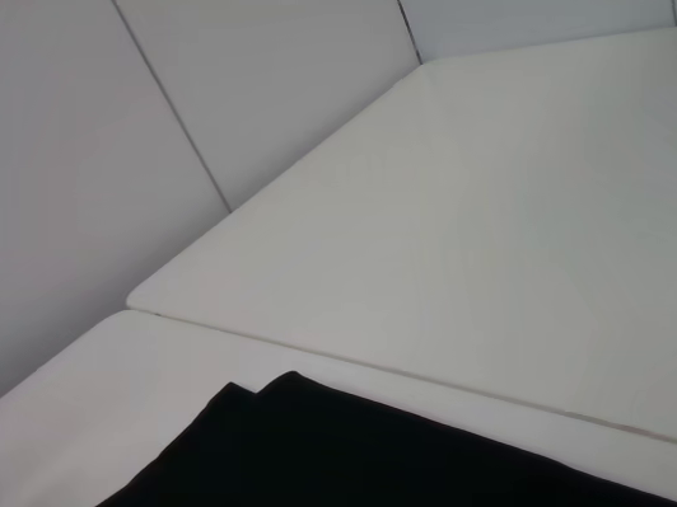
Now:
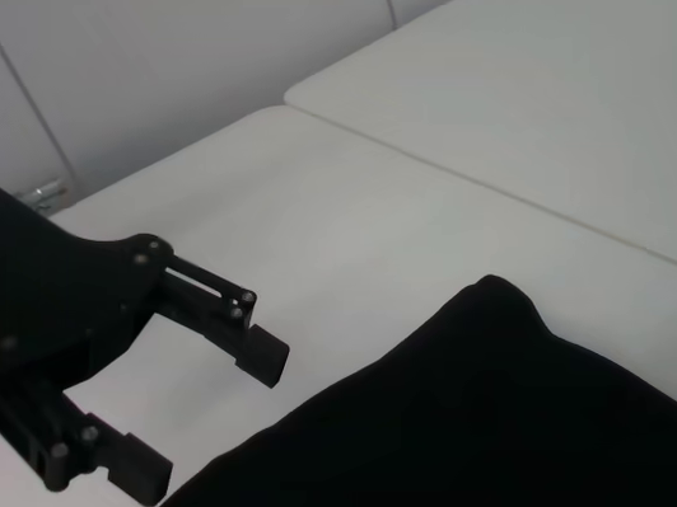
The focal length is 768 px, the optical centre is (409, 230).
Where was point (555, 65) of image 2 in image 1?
[374, 224]
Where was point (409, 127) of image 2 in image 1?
[248, 310]
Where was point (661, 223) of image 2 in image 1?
[476, 359]
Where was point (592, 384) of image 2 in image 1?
out of view
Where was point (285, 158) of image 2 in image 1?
[130, 366]
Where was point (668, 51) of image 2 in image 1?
[467, 194]
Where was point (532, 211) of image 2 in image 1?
[366, 372]
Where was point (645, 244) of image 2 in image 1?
[466, 383]
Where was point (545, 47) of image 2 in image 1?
[364, 209]
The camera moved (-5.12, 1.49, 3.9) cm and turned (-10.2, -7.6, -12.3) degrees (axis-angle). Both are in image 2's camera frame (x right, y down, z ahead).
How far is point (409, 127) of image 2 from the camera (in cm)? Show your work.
Same point in image 1: (248, 310)
Lens distortion: small
Without the rotation = (248, 310) rotated by (10.2, 7.6, 12.3) degrees = (353, 149)
Disparity in x = 353 - 409 = -56 px
Pixels from centre = 353 - 409 = -56 px
Depth = (focal length · move right - pixels from centre · move ahead) / disparity = (768 · (-5.12) - (-56) · 3.9) / (-56) = (-3932.16 - (-218.4)) / (-56) = -3713.76 / (-56) = 66.3 cm
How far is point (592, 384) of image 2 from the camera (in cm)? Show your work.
Same point in image 1: out of view, so can't triangulate
Depth ≈ 38.6 cm
